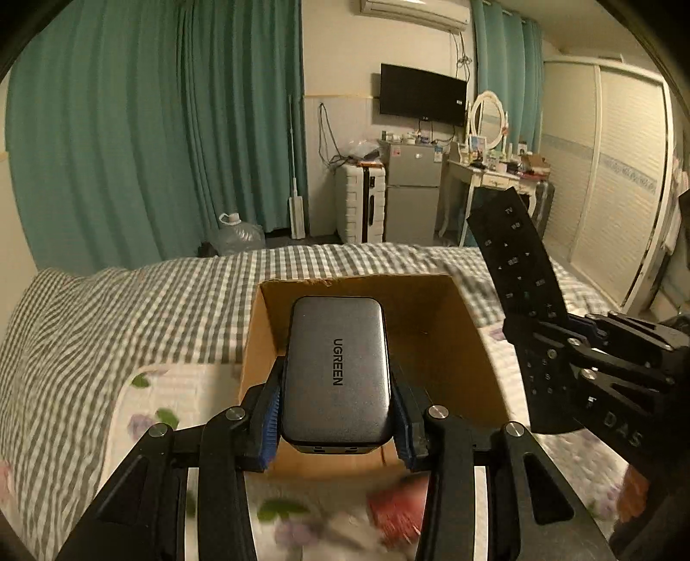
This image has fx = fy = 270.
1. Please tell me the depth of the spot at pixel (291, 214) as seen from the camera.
2.114m.
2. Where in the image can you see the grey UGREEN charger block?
(337, 367)
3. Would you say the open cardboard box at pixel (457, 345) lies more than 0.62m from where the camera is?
No.
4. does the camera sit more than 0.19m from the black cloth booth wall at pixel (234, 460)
No black cloth booth wall in this image.
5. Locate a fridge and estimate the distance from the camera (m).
(412, 194), 1.691m
